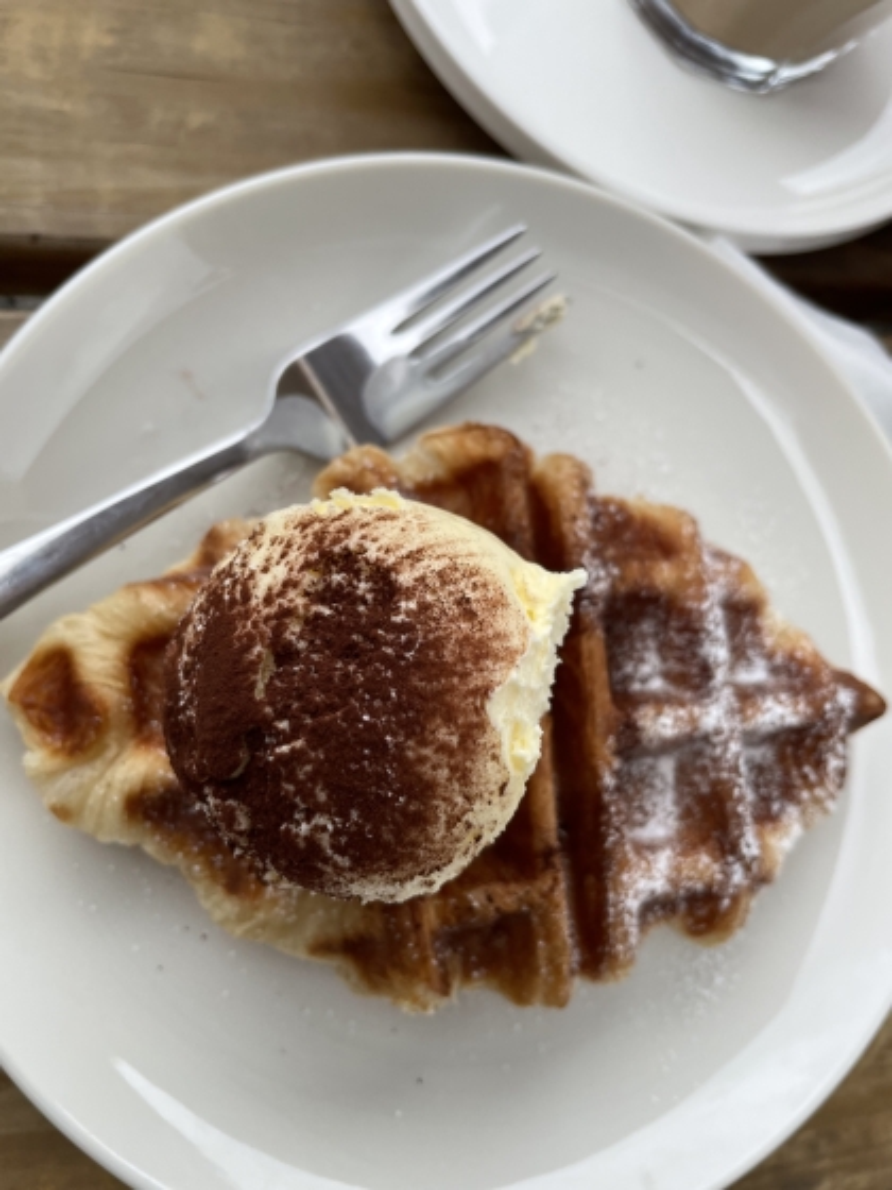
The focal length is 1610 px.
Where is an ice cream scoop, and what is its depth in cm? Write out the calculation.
Position in the image: (366, 693)
Endpoints: (247, 855), (485, 532)
Size in pixels = sqrt((485 - 247)^2 + (855 - 532)^2) = 401 px
Physical size: about 6.6 cm
Depth = focal length * physical size / size in pixels = 1610 * 6.6 / 401 = 26.5 cm
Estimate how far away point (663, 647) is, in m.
0.33
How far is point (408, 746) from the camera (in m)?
0.26
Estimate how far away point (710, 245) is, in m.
0.35
